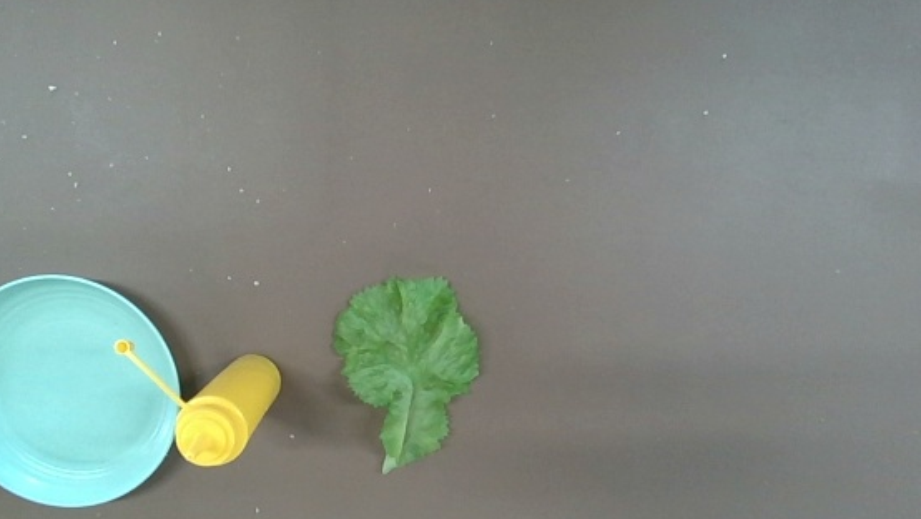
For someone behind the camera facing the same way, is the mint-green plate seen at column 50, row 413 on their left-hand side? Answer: Yes.
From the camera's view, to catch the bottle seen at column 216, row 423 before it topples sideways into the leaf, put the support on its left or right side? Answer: Right.
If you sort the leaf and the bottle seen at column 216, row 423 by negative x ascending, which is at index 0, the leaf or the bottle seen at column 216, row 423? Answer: The leaf.
